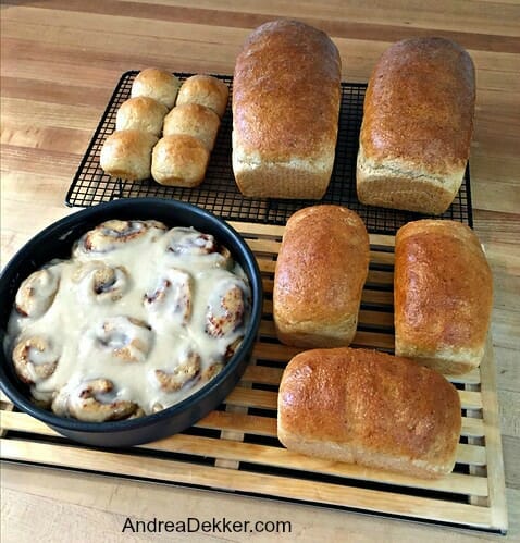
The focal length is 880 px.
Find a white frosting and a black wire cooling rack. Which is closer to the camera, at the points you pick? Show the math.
White frosting: pixel (133, 317), depth ≈ 86.8 cm
Black wire cooling rack: pixel (225, 185), depth ≈ 109.0 cm
Comparison: 86.8 < 109.0
Closer to the camera: white frosting
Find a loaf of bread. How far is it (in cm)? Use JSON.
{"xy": [369, 410], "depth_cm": 79.8}
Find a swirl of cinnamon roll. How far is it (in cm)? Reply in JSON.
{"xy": [115, 235], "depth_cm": 92.5}
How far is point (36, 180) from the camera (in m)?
1.13
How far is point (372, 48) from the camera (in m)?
1.26
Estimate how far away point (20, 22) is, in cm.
135.6
